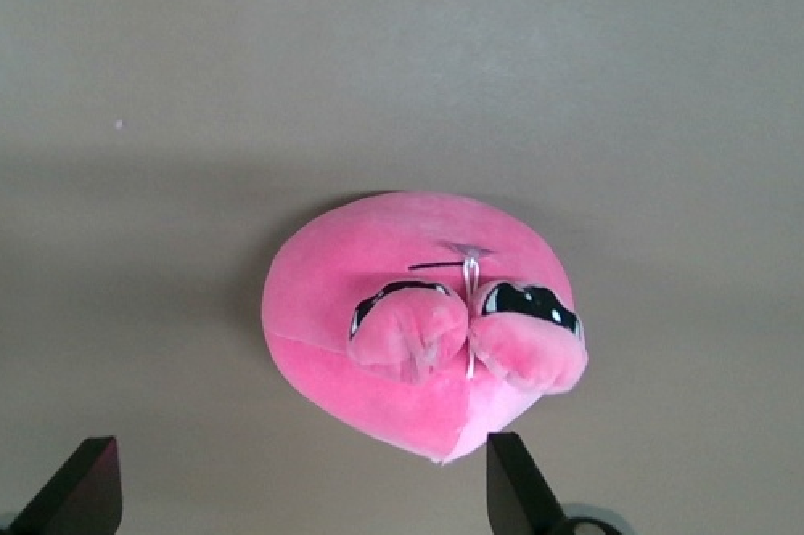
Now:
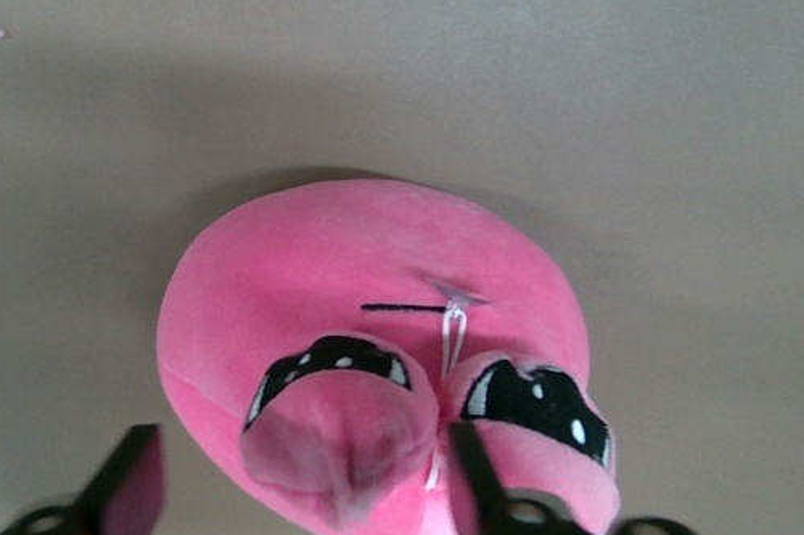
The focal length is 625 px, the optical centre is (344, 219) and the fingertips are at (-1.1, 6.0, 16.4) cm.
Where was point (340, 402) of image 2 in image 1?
[408, 304]
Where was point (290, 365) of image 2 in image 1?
[371, 299]
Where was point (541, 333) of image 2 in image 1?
[531, 275]
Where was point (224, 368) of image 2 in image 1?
[322, 321]
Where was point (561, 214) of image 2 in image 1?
[541, 204]
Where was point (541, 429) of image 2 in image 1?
[531, 314]
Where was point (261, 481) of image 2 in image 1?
[365, 365]
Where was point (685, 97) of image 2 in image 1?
[618, 108]
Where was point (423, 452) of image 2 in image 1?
[461, 332]
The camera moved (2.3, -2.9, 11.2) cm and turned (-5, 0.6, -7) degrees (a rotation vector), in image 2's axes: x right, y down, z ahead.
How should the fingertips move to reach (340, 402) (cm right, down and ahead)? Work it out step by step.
Match in image 1: (408, 304)
Lens distortion: small
Without the rotation = (408, 304) rotated by (5, -0.6, 7) degrees = (393, 256)
Disparity in y = 256 − 402 = -146 px
Pixels from centre = 256 − 219 = 37 px
Depth = (focal length × move down − pixels from centre × move ahead) / disparity = (625 × (-2.9) − 37 × 11.2) / (-146) = (-1812.5 − 414.4) / (-146) = -2226.9 / (-146) = 15.3 cm
Right of the camera = (x − centre x) × depth / focal length = (340 − 344) × 15.3 / 625 = -0.1 cm
Down from the camera = (y − centre y) × depth / focal length = (402 − 219) × 15.3 / 625 = 4.5 cm
From the fingertips = (right, down, depth) − fingertips = (-0.1, 4.5, 15.3) − (-1.1, 6.0, 16.4) = (1.0, -1.5, -1.1) cm
Is that point where the fingertips would close? maybe
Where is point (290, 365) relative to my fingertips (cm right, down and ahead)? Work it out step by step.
Match in image 1: (371, 299)
Lens distortion: small
Without the rotation = (371, 299) rotated by (5, -0.6, 7) degrees = (358, 246)
Disparity in y = 246 − 365 = -119 px
Pixels from centre = 246 − 219 = 27 px
Depth = (focal length × move down − pixels from centre × move ahead) / disparity = (625 × (-2.9) − 27 × 11.2) / (-119) = (-1812.5 − 302.4) / (-119) = -2114.9 / (-119) = 17.8 cm
Right of the camera = (x − centre x) × depth / focal length = (290 − 344) × 17.8 / 625 = -1.5 cm
Down from the camera = (y − centre y) × depth / focal length = (365 − 219) × 17.8 / 625 = 4.2 cm
From the fingertips = (right, down, depth) − fingertips = (-1.5, 4.2, 17.8) − (-1.1, 6.0, 16.4) = (-0.4, -1.8, 1.4) cm
Is that point where the fingertips would close? no
